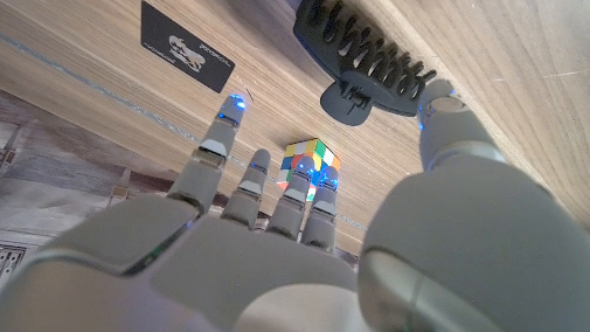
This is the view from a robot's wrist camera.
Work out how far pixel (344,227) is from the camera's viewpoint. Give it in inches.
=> 24.9 inches
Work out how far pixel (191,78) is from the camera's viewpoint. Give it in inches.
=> 11.7 inches
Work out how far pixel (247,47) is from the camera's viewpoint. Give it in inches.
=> 9.1 inches
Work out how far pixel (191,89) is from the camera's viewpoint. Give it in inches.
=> 12.4 inches
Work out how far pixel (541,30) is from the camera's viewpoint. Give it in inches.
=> 6.0 inches
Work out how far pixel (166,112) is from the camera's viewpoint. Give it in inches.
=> 15.3 inches
